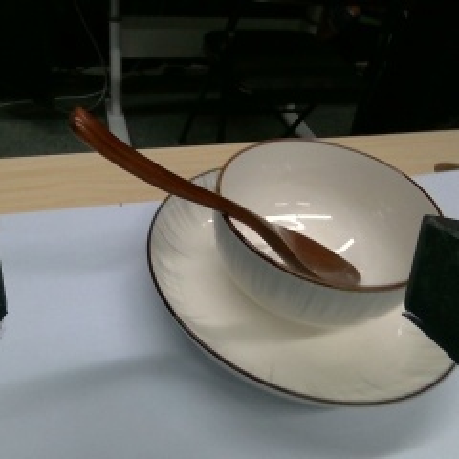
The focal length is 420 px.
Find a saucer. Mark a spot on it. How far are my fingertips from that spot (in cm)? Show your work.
Where the fingertips would meet: pixel (212, 237), depth ≈ 11.2 cm
Saucer: pixel (249, 345), depth ≈ 22.0 cm
Ahead = object depth − fingertip depth = 22.0 − 11.2 = 10.8 cm
Right of the fingertips ≈ 2.9 cm
Down from the fingertips ≈ 5.9 cm
Straight-line distance = √(ahead² + right² + down²) = √(10.8² + 2.9² + 5.9²) = 12.6 cm
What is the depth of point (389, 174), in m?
0.235
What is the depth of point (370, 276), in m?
0.231
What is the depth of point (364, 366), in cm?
21.5
